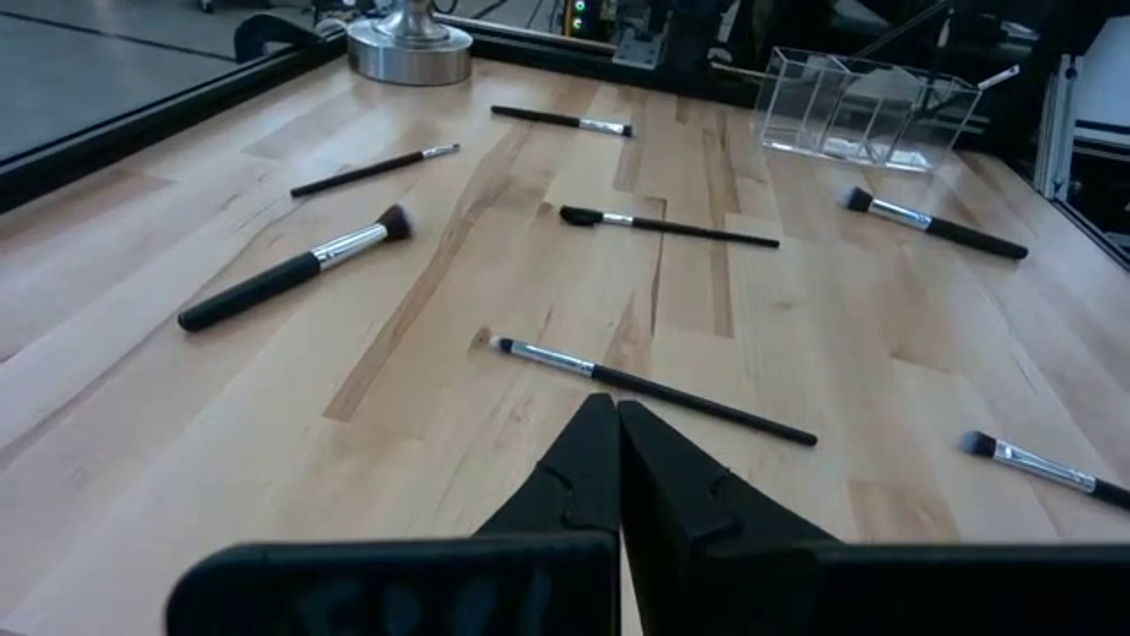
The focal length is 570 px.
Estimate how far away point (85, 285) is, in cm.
26.0
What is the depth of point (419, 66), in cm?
55.3
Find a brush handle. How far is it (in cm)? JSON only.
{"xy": [295, 271], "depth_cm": 28.2}
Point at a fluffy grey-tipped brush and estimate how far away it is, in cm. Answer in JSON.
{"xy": [979, 444], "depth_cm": 25.1}
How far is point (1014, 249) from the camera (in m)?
0.432
